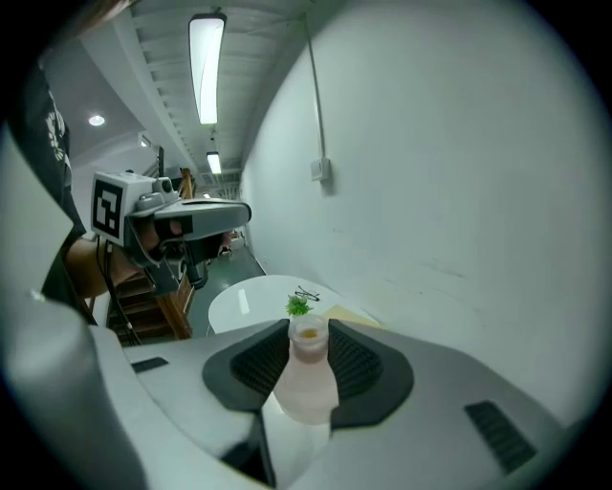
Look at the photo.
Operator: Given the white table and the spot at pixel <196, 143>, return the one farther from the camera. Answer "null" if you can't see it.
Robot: The spot at pixel <196, 143>.
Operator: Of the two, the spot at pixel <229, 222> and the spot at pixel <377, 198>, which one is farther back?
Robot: The spot at pixel <377, 198>.
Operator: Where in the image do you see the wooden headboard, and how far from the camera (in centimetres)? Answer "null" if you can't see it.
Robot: null
